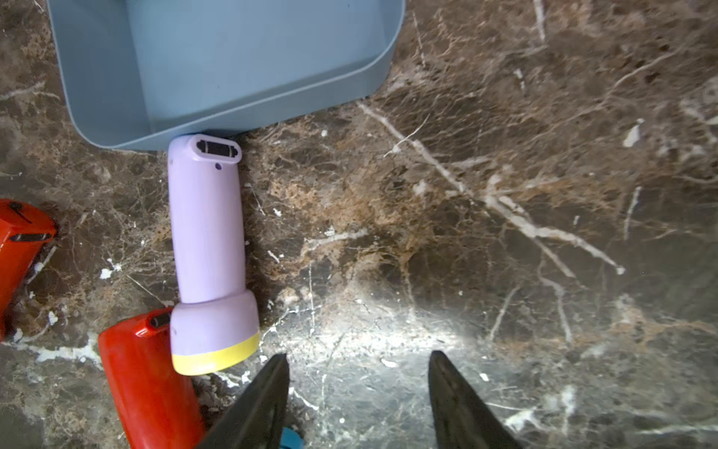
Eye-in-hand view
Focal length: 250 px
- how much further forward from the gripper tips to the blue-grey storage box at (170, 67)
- Approximately 0.135 m
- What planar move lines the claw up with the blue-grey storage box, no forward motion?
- 0.130 m to the left, 0.100 m up
